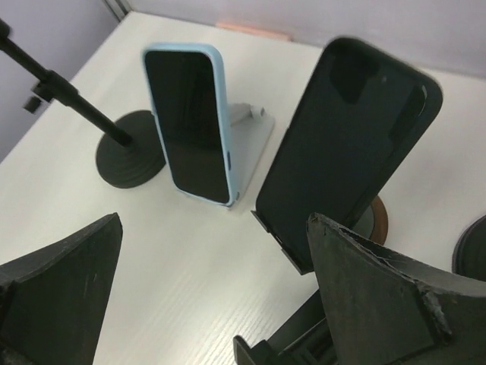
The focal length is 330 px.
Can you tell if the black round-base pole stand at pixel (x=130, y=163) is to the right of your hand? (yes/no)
No
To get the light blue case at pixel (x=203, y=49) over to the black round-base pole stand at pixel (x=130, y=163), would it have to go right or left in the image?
Left
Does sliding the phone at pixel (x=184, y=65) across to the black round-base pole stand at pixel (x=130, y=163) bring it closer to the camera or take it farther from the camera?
Farther
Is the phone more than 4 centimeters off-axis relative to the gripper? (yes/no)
No
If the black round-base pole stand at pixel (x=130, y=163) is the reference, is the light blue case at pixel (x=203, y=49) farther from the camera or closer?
Closer
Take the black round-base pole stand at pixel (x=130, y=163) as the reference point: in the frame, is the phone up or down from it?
Up
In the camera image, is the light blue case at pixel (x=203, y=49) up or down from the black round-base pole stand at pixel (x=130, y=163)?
Up
